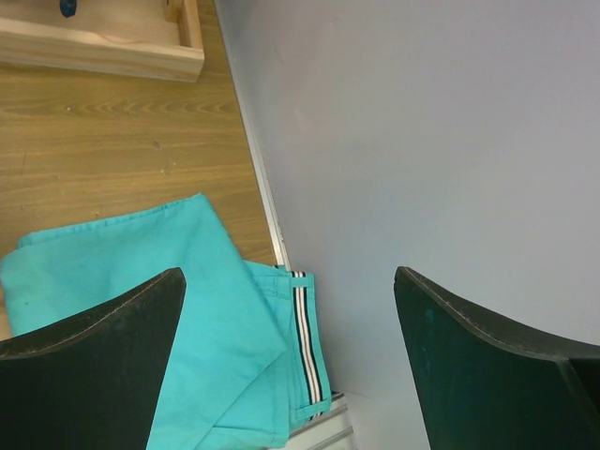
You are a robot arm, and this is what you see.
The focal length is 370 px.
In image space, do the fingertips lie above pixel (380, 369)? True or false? True.
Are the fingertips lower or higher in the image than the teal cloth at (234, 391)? In the image, the fingertips appear higher than the teal cloth at (234, 391).
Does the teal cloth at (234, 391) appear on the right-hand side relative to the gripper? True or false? False
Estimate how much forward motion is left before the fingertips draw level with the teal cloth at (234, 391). The teal cloth at (234, 391) lies ahead of the gripper tips, along the gripper axis, by 4.3 cm.
